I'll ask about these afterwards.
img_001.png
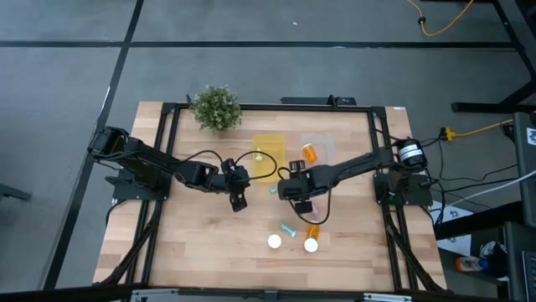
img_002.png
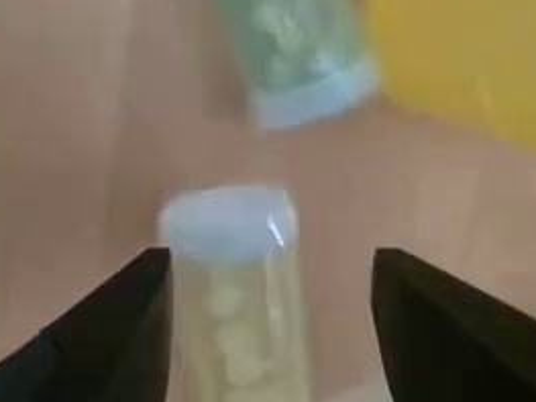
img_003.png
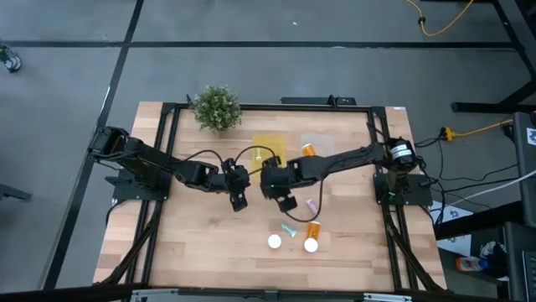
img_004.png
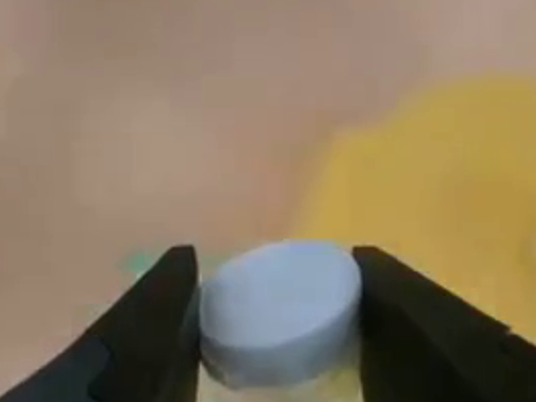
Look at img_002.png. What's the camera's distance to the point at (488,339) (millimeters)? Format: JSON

{"value_mm": 81}

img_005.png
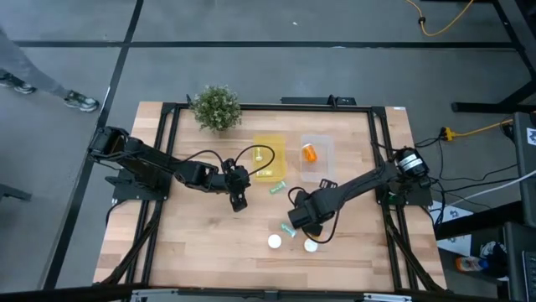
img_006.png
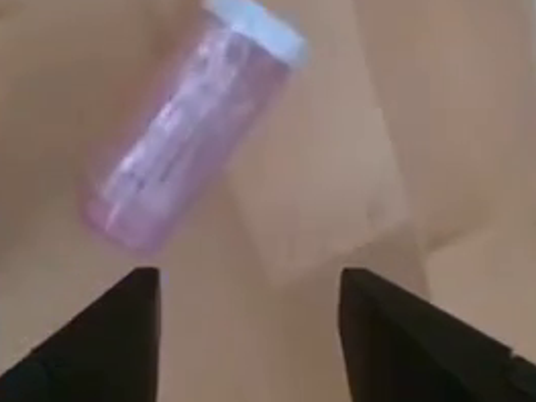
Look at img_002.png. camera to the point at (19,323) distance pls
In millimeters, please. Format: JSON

{"value_mm": 130}

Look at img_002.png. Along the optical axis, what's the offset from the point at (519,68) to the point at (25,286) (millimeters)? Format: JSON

{"value_mm": -38}

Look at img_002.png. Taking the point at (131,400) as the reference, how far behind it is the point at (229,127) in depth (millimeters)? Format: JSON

{"value_mm": 58}

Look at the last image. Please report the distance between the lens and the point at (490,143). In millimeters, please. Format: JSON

{"value_mm": 198}

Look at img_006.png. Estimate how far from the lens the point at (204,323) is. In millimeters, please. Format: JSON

{"value_mm": 188}

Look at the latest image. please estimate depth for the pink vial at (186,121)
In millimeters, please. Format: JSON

{"value_mm": 146}

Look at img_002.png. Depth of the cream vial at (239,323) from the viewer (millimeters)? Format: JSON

{"value_mm": 140}

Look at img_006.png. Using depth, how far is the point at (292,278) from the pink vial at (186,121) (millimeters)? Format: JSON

{"value_mm": 66}

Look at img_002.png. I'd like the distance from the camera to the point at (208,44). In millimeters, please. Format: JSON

{"value_mm": 135}

